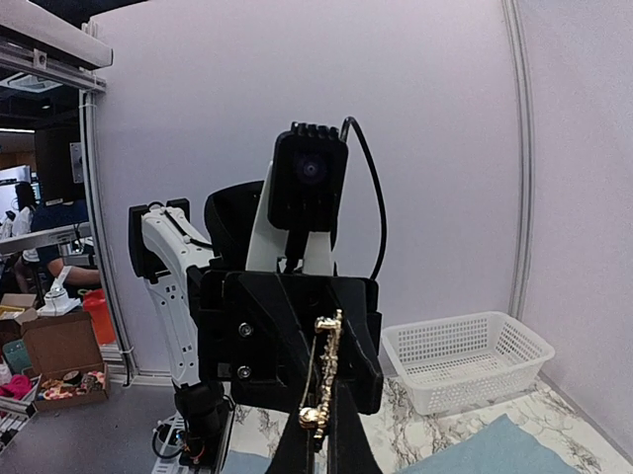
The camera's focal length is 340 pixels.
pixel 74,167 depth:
765mm
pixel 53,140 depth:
709mm
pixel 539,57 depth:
600mm
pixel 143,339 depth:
760mm
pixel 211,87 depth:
655mm
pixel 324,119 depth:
687mm
